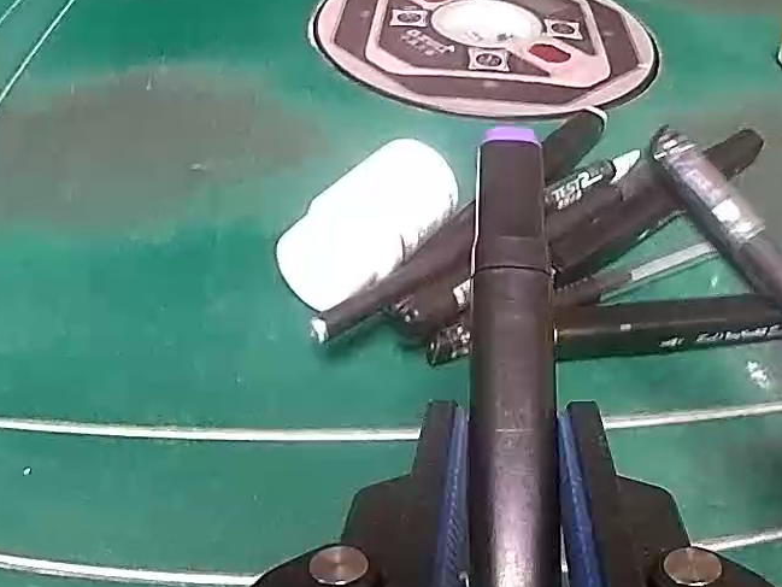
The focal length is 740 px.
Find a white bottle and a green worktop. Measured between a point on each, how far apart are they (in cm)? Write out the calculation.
White bottle: at (371, 223), depth: about 22.9 cm
Green worktop: at (58, 241), depth: about 24.6 cm
Offset in the image plane: about 12.8 cm
Depth offset = 24.6 - 22.9 = 1.7 cm
Total distance = sqrt(offset in the image plane^2 + depth offset^2) = sqrt(12.8^2 + 1.7^2) = 12.9 cm
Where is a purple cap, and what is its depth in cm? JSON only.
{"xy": [513, 204], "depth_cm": 14.4}
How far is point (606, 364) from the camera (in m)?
0.24
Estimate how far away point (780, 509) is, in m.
0.20
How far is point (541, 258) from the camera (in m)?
0.14
